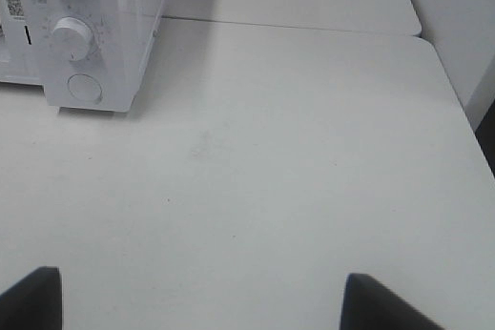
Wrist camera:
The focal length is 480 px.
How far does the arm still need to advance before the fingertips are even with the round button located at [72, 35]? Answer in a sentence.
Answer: Measured along the approach axis, the fingertips are short of the round button located at [72, 35] by 368 millimeters.
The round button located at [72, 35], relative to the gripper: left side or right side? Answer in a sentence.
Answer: From the hand's current position, the round button located at [72, 35] is to the left.
